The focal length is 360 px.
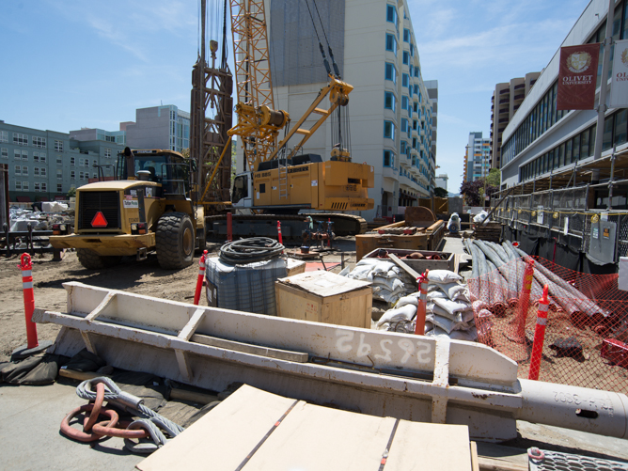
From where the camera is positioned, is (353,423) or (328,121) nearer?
(353,423)

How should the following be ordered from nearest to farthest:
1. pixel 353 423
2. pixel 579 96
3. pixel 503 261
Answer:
pixel 353 423
pixel 503 261
pixel 579 96

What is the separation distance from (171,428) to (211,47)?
87.1 ft

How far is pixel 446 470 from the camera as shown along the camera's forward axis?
6.22 feet

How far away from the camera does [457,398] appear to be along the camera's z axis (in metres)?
2.40

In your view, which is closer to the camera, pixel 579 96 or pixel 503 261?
pixel 503 261

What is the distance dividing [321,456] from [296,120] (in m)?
33.5

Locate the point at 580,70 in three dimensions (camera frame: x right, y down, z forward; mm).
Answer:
(9114, -5660, 12080)

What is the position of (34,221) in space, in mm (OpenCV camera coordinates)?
(-14053, -714, 18058)

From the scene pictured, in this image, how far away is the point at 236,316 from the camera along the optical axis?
11.0 feet

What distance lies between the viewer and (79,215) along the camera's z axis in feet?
26.2

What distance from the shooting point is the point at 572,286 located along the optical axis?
616cm

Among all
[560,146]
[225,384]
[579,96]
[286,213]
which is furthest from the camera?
[560,146]

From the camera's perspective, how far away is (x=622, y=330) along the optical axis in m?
4.52

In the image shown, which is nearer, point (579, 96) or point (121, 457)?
point (121, 457)

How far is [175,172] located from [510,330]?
347 inches

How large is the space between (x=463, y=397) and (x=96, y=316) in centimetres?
359

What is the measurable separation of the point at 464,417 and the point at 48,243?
14.2 meters

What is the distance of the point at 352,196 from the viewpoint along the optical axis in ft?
51.3

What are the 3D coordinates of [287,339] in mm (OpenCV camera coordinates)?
(-235, 917, 3138)

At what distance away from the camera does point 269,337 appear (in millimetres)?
3208

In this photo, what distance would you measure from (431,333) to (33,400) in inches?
171

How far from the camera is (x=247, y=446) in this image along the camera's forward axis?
84.4 inches
